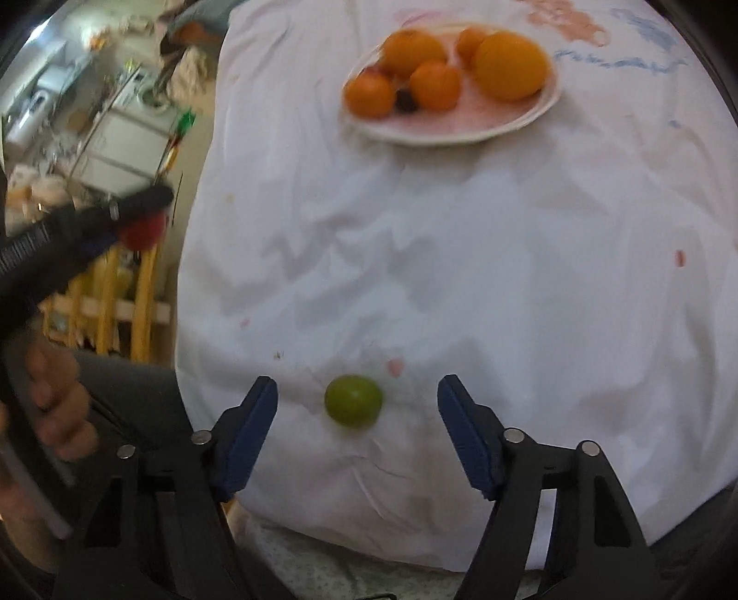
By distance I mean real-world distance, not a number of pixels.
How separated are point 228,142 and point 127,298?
1.674 m

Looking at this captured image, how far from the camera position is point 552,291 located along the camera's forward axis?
0.125m

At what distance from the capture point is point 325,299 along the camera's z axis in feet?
0.630

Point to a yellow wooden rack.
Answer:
(110, 295)

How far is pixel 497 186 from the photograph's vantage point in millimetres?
158

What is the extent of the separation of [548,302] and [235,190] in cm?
27.2

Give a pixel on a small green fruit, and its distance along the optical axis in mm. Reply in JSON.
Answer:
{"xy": [353, 402], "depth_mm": 144}

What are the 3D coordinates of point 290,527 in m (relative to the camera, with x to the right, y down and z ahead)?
(-0.052, 0.168, 0.164)

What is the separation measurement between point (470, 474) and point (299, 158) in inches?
10.35

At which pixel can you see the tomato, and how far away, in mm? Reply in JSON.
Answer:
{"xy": [143, 230], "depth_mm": 117}

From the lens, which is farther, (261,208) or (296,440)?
(261,208)

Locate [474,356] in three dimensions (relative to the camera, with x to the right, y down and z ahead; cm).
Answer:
(5.9, 2.5, 13.5)

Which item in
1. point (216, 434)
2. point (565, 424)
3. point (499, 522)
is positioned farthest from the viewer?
point (565, 424)

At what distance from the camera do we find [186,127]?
1789 mm

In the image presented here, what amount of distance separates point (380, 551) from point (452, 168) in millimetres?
262

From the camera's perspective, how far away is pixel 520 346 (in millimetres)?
124

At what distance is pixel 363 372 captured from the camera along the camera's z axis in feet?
0.538

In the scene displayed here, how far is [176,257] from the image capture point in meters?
1.313

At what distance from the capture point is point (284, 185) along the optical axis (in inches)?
9.07

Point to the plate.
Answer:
(461, 129)
